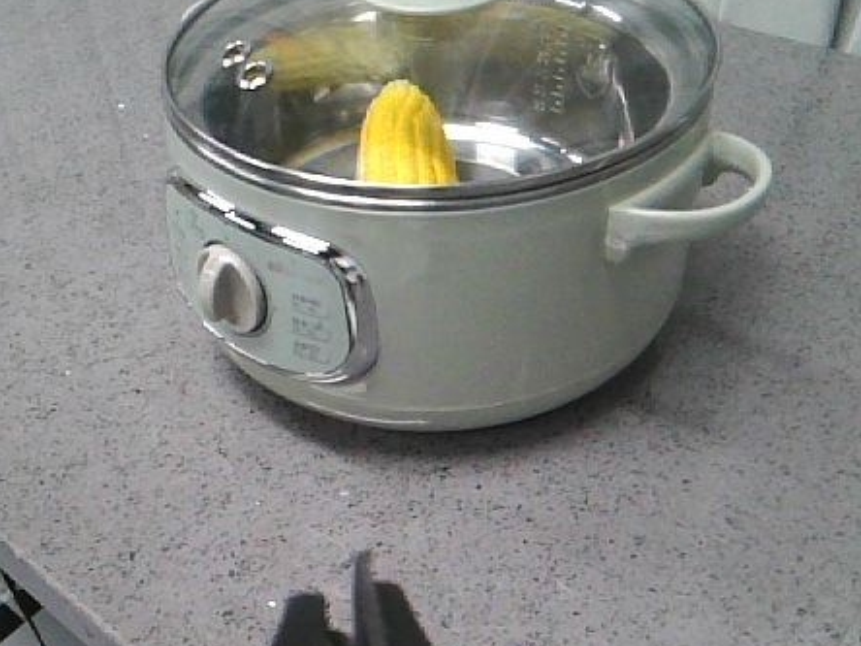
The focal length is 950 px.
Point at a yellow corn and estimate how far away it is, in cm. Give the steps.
Pixel: (406, 148)
Edge pixels: (361, 131), (443, 131)
Span in the image = 443 - 361 = 82 px
Real span ≈ 4.0 cm
Distance from the camera = focal length · real span / span in the image = 950 · 4.0 / 82 = 46.3 cm
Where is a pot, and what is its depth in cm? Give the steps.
Pixel: (476, 299)
Edge pixels: (167, 194), (765, 194)
Span in the image = 765 - 167 = 598 px
Real span ≈ 23.4 cm
Distance from the camera = focal length · real span / span in the image = 950 · 23.4 / 598 = 37.2 cm
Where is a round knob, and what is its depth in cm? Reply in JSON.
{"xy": [229, 288], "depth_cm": 39.5}
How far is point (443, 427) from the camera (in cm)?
41.5
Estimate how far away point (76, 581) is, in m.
0.399
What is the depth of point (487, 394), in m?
0.398
